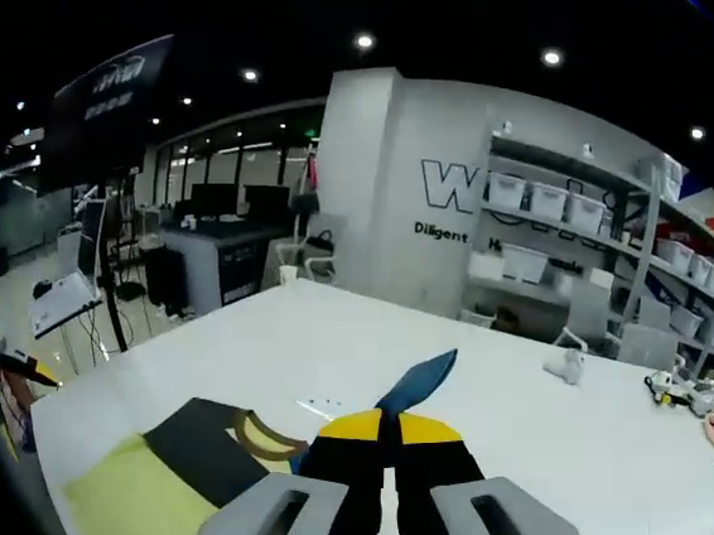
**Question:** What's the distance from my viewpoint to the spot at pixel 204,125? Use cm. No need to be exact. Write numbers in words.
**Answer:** three hundred eighty-nine centimetres

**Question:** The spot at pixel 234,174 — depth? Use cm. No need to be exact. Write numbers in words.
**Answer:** three hundred ninety-seven centimetres

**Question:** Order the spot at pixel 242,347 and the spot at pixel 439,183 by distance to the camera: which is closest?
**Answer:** the spot at pixel 242,347

